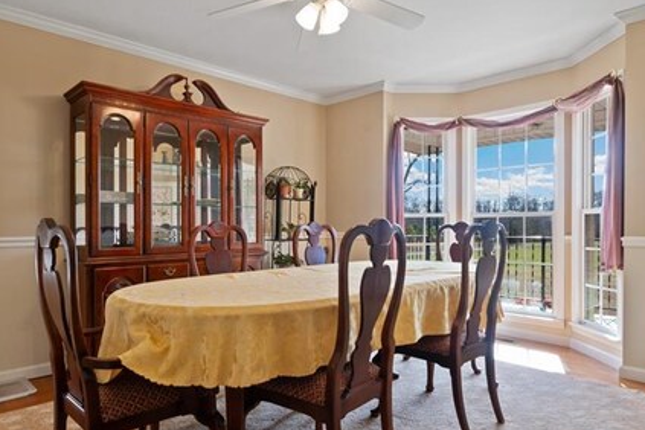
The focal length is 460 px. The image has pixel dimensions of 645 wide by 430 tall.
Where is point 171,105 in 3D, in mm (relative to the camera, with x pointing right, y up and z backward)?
(-1136, 816, -3436)

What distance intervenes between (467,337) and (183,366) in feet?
5.01

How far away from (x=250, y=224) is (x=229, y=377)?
8.59 feet

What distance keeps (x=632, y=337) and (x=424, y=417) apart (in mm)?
1709

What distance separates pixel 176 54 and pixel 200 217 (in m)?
1.42

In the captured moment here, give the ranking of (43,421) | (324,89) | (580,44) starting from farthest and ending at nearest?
(324,89)
(580,44)
(43,421)

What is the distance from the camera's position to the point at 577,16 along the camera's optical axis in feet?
10.5

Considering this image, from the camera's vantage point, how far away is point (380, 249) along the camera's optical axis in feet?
5.38

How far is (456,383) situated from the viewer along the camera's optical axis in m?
2.25

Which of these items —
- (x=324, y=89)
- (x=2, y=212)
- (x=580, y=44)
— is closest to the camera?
(x=2, y=212)

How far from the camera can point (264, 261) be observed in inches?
174

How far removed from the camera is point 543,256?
14.0ft

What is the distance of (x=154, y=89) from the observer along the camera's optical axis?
3.49 meters

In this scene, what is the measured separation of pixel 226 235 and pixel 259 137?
51.1 inches

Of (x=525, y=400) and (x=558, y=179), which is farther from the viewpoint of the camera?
(x=558, y=179)

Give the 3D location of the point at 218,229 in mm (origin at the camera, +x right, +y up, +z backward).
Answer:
(-651, -92, -2854)

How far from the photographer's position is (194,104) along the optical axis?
11.8 feet

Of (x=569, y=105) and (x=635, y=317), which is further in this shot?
(x=569, y=105)

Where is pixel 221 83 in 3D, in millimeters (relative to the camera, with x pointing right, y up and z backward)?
(-957, 1247, -4347)

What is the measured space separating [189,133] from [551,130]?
3181mm

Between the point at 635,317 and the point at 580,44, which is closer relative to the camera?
the point at 635,317

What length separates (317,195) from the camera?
17.2 feet

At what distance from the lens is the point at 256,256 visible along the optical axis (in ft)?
12.9
